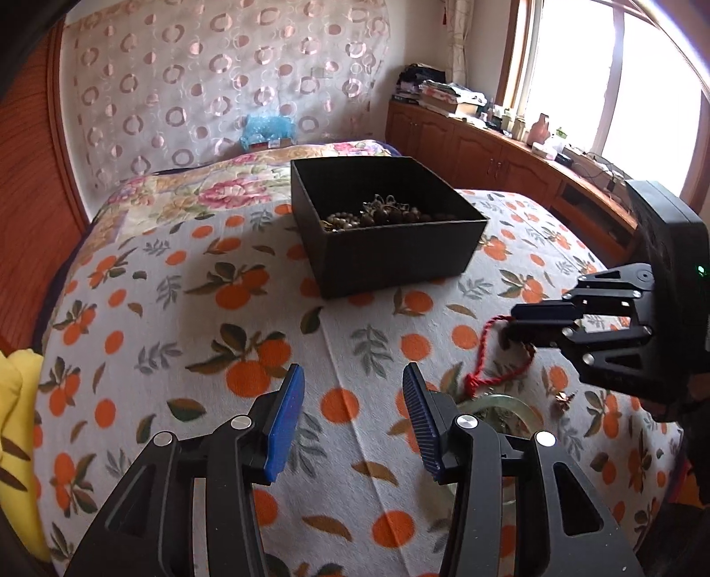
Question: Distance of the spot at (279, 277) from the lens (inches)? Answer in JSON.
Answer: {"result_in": 7.9}

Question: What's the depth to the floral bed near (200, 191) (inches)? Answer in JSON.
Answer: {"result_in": 35.2}

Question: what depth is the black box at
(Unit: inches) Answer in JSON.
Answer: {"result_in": 6.4}

